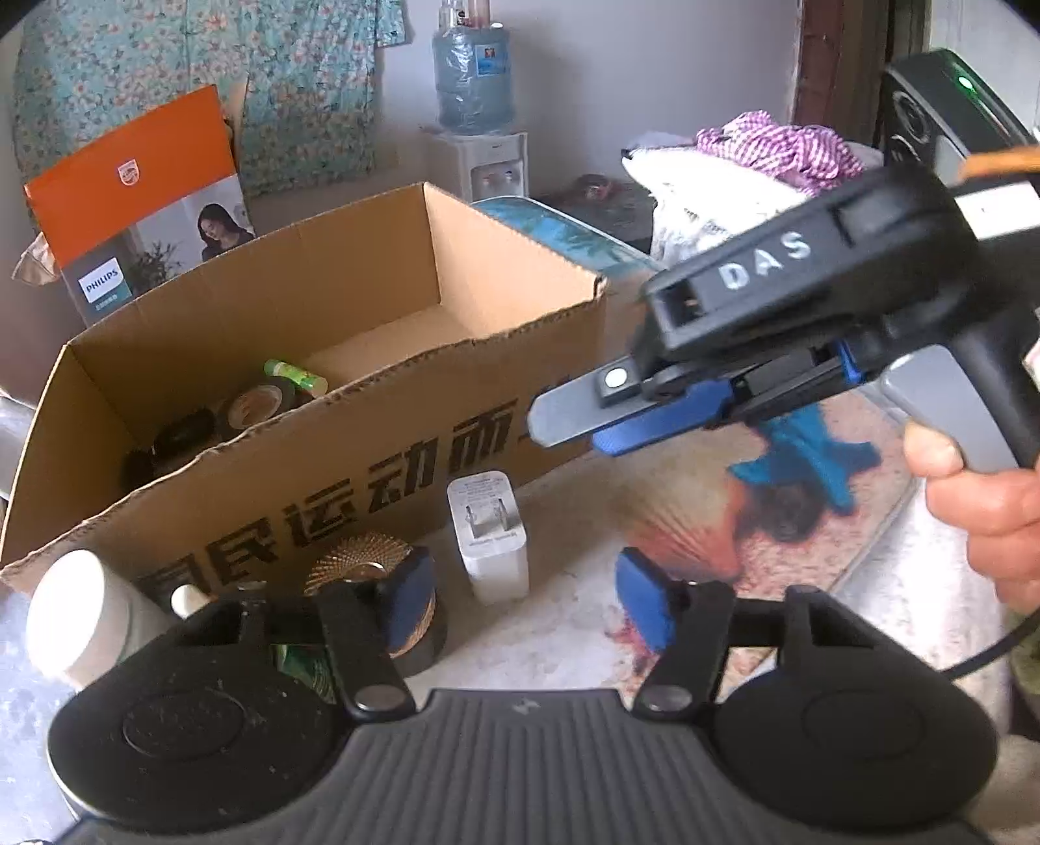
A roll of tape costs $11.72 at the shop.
Q: Need depth of the gold-topped black jar at pixel (344, 560) from the camera. No need to be exact.
A: 20 centimetres
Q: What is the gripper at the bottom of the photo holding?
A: It isn't holding anything, as its jaws are open.
Q: Please report the distance between the lens and the green tube at pixel (296, 377). No need to be exact.
A: 34 centimetres
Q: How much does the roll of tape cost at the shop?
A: The roll of tape costs $11.72.
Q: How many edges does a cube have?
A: A cube has 12 edges.
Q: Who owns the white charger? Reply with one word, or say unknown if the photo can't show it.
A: Unknown
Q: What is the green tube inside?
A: The open cardboard box
